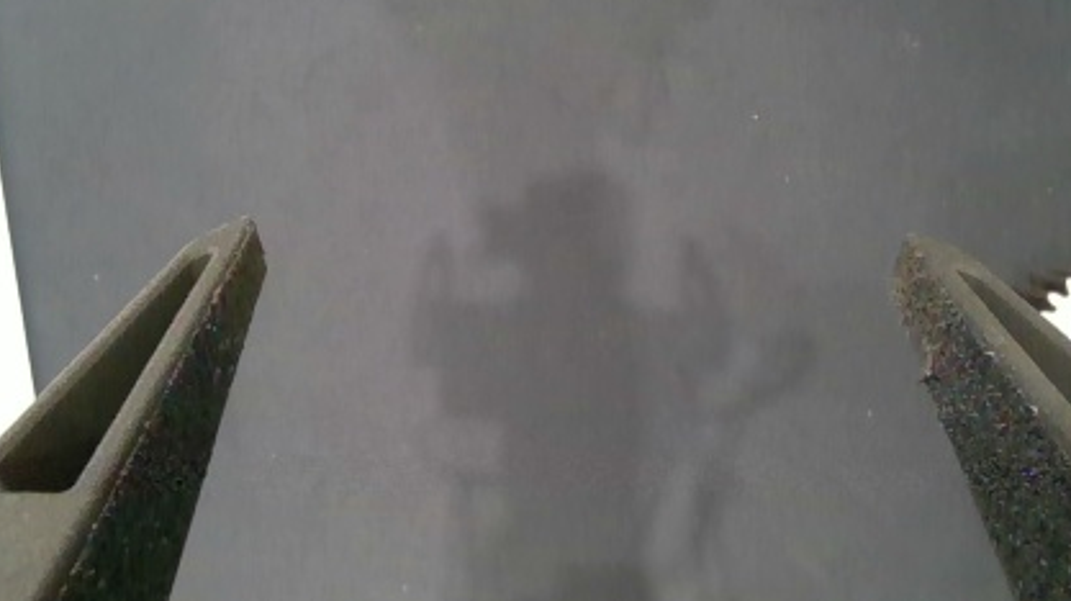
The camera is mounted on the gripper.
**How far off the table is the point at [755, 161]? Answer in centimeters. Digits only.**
0.0

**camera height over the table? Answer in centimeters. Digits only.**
34.2

